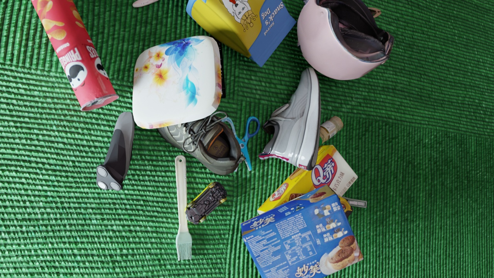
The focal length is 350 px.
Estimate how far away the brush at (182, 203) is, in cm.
74.1
